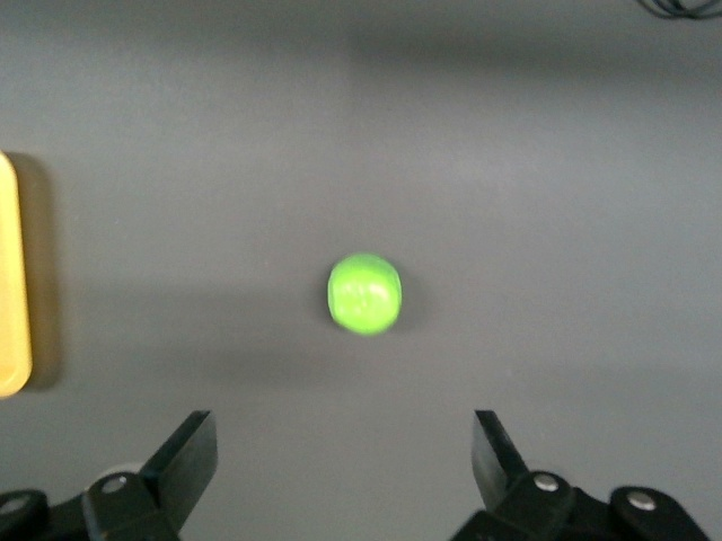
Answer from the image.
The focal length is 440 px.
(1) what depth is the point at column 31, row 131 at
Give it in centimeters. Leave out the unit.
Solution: 44.3
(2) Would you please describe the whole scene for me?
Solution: A shiny, bright green, rounded object sits near the middle of a plain grey surface. Two black gripper fingers reach in from the bottom, spread apart. Part of a yellow object with rounded corners shows at the left edge, and some thin black loops, perhaps a cable, are in the top right corner.
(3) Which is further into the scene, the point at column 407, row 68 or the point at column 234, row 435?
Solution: point at column 234, row 435
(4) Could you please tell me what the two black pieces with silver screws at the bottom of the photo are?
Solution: The gripper's fingers
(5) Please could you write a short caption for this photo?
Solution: An open black gripper faces a glossy green rounded object on a grey surface.
